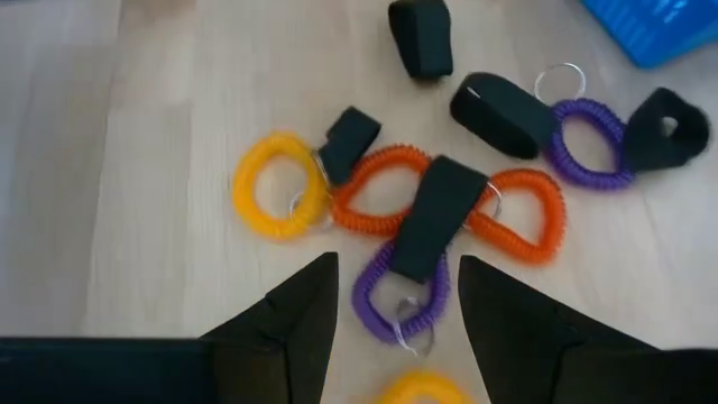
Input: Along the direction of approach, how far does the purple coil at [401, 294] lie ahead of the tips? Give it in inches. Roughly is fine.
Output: 3
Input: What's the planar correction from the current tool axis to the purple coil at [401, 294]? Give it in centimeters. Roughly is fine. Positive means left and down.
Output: (-1, 5)
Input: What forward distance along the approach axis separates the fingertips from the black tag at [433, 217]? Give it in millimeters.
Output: 71
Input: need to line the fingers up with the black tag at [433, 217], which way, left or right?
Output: right
